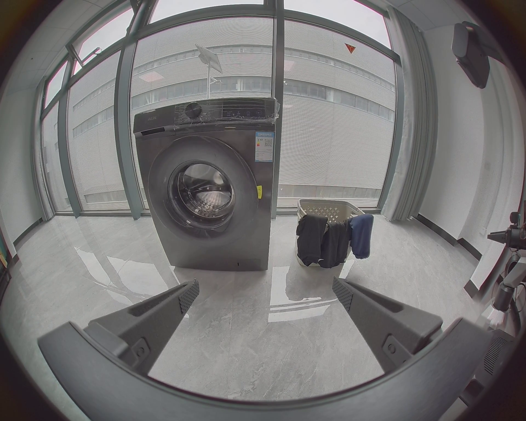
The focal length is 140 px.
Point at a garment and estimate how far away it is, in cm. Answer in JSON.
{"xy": [311, 225], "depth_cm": 64.9}
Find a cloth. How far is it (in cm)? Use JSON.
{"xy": [335, 243], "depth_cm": 66.1}
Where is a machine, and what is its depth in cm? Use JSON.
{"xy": [205, 155], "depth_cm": 46.3}
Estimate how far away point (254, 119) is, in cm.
43.6
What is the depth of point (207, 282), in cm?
68.7
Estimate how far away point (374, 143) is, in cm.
124.0
